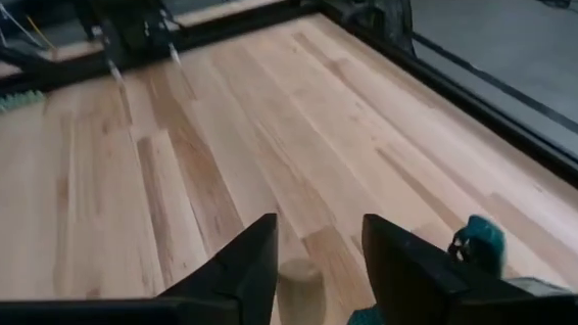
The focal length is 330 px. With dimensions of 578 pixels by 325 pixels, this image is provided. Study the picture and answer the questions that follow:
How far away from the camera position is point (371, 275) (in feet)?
0.316

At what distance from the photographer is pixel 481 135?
1.309 ft

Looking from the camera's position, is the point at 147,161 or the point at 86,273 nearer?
the point at 86,273

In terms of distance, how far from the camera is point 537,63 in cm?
195.8

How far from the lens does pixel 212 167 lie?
41.0cm

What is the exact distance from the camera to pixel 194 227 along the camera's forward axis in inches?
13.76

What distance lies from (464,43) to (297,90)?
7.159ft

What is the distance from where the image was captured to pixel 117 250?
33.9cm

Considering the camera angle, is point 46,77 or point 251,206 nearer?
point 251,206

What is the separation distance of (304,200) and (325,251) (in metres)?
0.066

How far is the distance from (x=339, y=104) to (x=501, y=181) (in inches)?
8.81

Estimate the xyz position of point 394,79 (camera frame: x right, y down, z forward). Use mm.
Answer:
(161, -126, 503)

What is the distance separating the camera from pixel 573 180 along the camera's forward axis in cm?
33.2

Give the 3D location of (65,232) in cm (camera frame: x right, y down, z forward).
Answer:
(-24.4, 7.7, 36.2)

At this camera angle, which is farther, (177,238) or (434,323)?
(177,238)

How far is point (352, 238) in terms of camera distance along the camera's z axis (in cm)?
32.0

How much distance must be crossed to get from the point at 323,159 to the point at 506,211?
197 millimetres

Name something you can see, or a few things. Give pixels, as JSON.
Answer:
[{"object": "round wooden tool handle", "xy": [298, 291]}]
